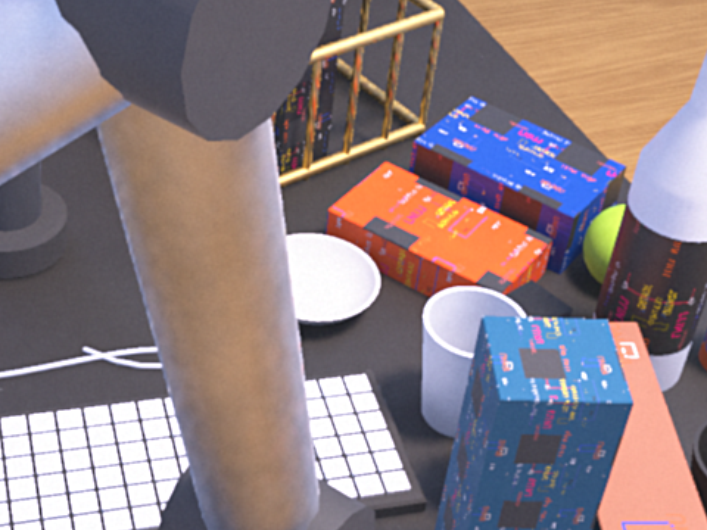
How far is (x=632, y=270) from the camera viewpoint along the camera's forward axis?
102.3 cm

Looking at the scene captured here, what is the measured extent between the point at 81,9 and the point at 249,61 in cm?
5.4

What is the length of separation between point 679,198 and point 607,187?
0.220 m

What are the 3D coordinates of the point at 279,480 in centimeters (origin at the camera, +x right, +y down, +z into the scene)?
(-3.5, 10.1, 66.3)

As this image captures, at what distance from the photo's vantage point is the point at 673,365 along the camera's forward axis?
107.4 centimetres

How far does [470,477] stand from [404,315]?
0.979 feet

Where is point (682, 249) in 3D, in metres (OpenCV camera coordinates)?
(0.230, -0.011, 0.993)

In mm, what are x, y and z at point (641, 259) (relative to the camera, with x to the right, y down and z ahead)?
(206, -4, 1013)

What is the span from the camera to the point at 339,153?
1.263 m

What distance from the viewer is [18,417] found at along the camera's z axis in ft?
3.192

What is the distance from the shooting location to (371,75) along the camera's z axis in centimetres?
139.3

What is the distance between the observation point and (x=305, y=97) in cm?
121.2

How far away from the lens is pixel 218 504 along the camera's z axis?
679 mm

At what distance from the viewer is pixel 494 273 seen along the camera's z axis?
3.666ft

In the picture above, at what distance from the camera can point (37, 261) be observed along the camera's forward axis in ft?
3.620
